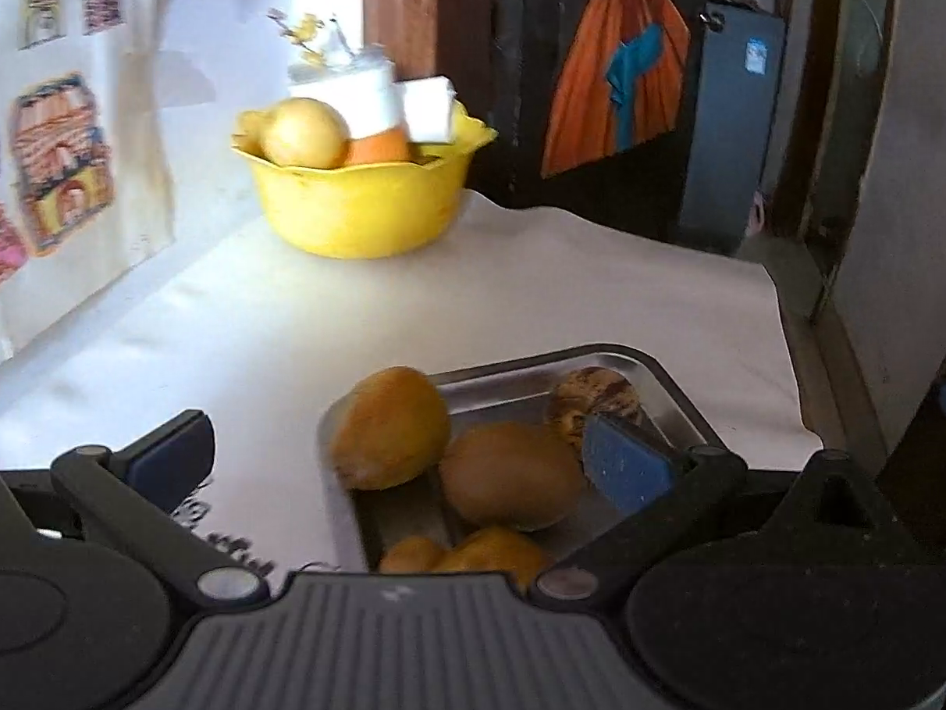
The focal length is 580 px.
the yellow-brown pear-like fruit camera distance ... 0.254 m
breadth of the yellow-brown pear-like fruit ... 0.062 m
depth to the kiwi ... 0.229 m
